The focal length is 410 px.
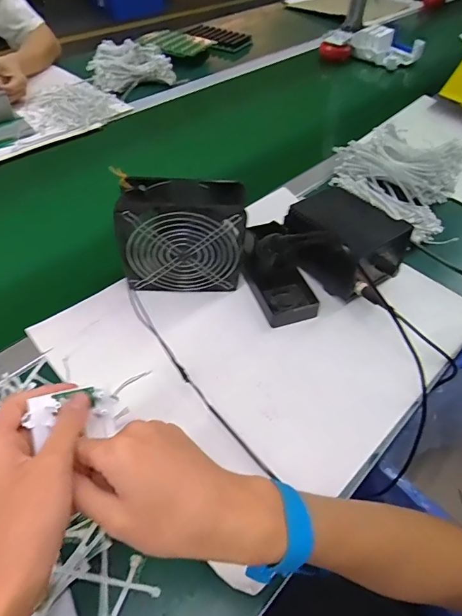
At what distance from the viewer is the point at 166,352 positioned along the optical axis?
0.456m

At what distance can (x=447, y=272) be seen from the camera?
57.3 centimetres

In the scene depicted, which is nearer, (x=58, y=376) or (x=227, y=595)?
(x=227, y=595)

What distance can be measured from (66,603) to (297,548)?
0.685 ft

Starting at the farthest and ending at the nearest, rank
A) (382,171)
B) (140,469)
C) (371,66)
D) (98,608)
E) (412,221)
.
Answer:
(371,66), (382,171), (412,221), (98,608), (140,469)

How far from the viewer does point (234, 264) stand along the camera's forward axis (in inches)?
20.73

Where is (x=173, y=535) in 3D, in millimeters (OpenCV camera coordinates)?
(-36, 143, 259)

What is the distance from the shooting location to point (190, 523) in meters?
0.260

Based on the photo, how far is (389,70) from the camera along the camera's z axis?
1.069 meters

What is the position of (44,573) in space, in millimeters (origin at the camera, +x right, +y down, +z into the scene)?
(-105, 149, 232)

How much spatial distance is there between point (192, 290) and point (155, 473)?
1.090 feet

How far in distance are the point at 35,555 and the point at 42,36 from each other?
1202 mm

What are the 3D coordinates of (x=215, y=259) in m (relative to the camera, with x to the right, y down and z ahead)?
(-0.020, -0.062, 0.514)

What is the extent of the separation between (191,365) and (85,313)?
0.158 meters

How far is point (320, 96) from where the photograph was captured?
121.4 centimetres

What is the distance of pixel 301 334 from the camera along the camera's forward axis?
0.531 meters

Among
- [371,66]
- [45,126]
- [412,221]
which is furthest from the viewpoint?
[371,66]

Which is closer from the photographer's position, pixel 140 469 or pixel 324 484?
pixel 140 469

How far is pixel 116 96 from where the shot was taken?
2.955 feet

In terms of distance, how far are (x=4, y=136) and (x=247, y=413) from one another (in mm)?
687

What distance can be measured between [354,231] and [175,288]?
25.8 centimetres

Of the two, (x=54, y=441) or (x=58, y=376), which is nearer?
(x=54, y=441)

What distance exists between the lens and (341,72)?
44.98 inches
